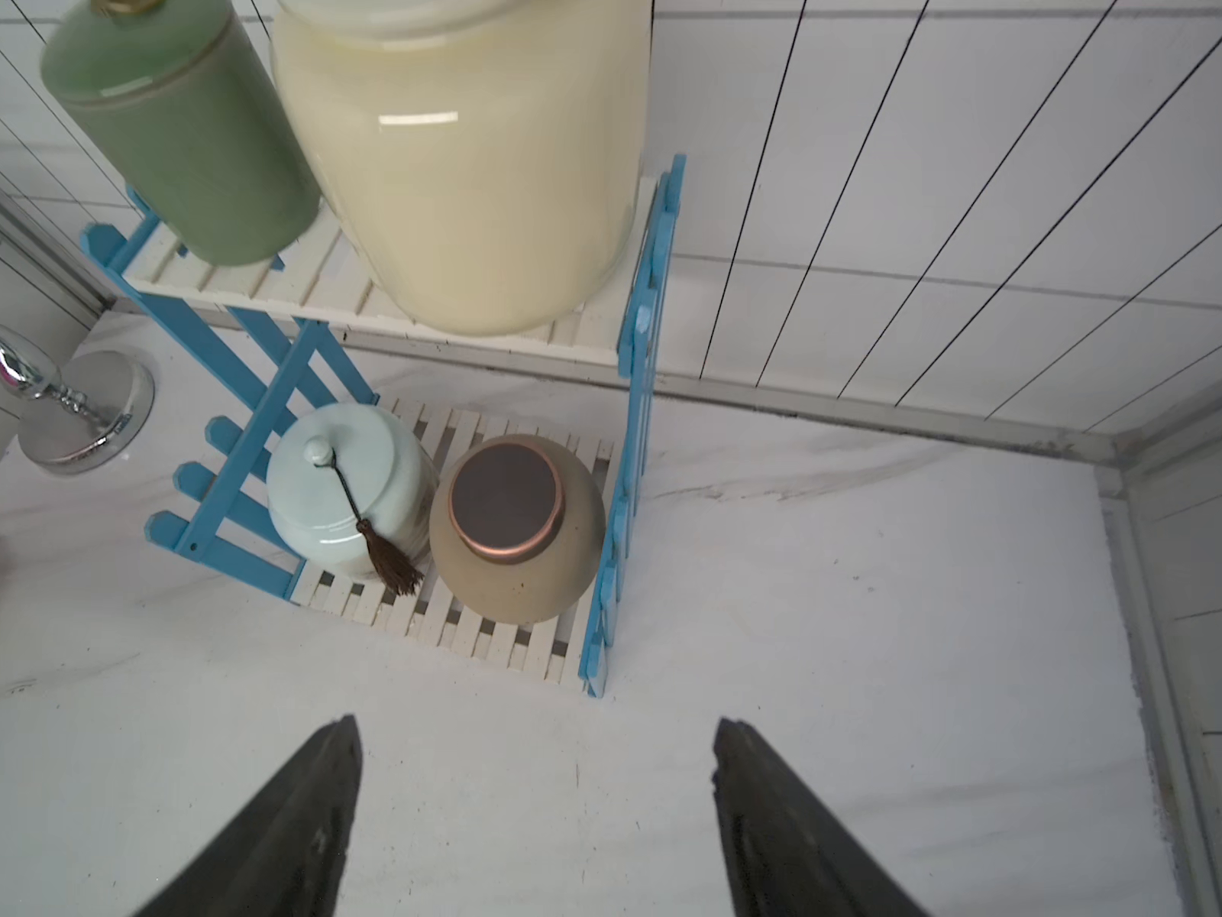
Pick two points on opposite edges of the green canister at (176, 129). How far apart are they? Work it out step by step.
Physical span ≈ 7.5 cm
Endpoints: (123, 176), (257, 60)
Apparent span = √((257 - 123)² + (176 - 60)²) = 177 px
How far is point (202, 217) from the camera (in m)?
0.240
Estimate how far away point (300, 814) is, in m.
0.071
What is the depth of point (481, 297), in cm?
19.9
